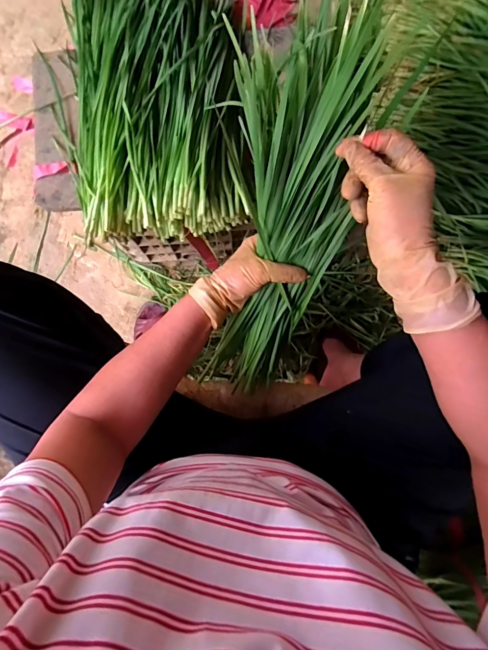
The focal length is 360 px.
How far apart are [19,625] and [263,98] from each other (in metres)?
0.377

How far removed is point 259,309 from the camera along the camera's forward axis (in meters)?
0.433

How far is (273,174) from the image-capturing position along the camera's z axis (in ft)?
1.114

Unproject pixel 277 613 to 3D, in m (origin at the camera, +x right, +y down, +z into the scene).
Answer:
(0.018, 0.156, 0.204)

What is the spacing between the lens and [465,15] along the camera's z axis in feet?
1.559

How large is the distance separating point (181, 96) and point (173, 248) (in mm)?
301

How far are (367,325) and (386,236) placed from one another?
1.590 feet

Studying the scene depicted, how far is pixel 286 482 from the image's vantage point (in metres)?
0.331

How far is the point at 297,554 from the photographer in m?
0.224

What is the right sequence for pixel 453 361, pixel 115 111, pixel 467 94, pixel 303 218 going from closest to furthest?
pixel 453 361 → pixel 303 218 → pixel 115 111 → pixel 467 94

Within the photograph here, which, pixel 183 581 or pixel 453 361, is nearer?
pixel 183 581

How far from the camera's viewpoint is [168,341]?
0.381 metres

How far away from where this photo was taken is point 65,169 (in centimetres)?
50.8

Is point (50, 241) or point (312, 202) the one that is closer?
point (312, 202)

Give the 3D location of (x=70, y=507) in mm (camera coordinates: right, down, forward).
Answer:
(-117, 122, 244)

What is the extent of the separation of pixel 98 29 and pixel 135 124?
180mm

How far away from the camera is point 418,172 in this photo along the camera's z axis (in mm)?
286

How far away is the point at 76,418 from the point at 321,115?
0.348 meters

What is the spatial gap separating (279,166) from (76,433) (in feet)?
1.015

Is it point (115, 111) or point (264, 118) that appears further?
point (115, 111)

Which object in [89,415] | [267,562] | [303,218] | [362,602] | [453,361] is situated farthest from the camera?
[303,218]

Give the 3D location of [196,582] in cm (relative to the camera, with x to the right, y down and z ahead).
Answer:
(-2.7, 14.4, 20.9)

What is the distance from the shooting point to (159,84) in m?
0.467
